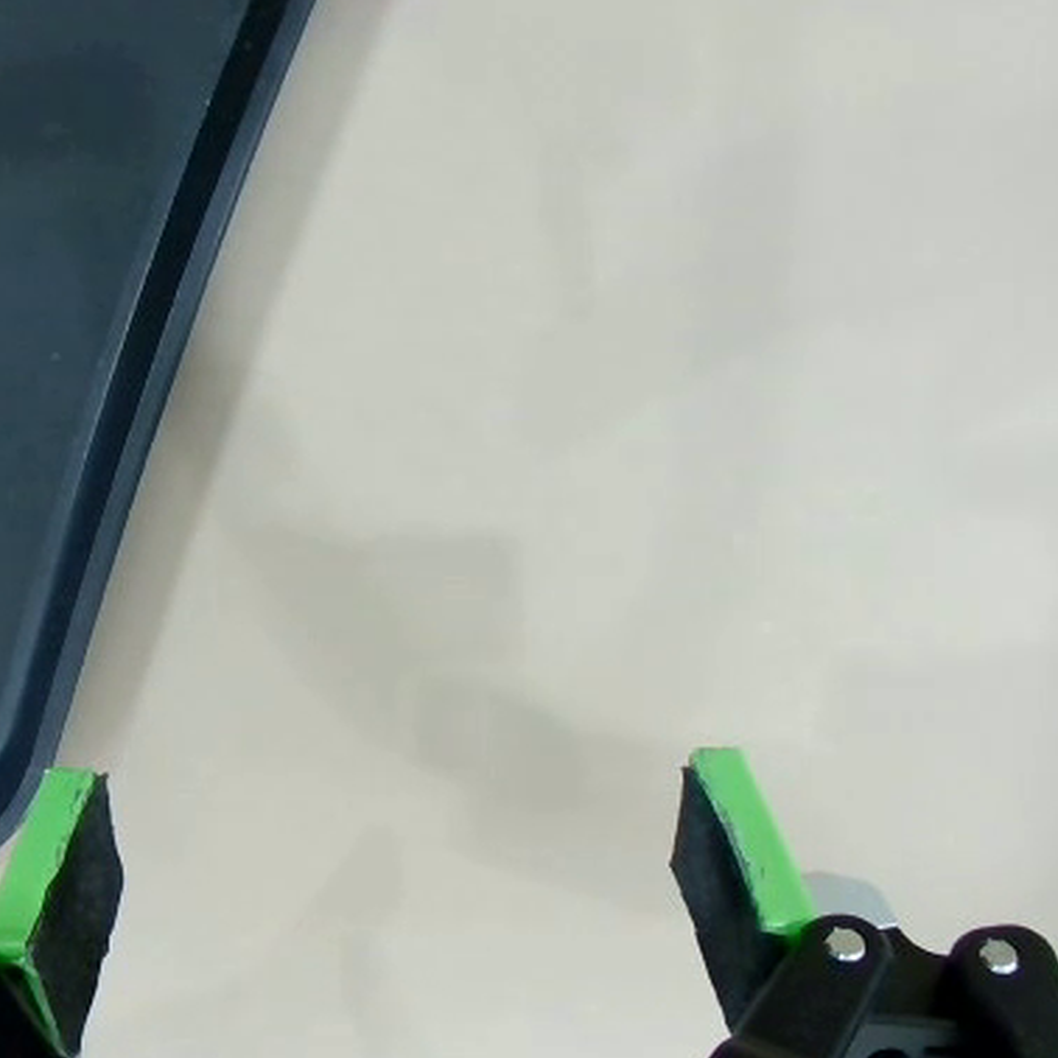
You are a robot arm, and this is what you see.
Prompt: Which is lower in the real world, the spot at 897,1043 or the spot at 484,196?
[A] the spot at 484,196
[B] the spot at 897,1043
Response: [A] the spot at 484,196

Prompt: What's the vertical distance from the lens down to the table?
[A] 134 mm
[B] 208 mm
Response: [B] 208 mm

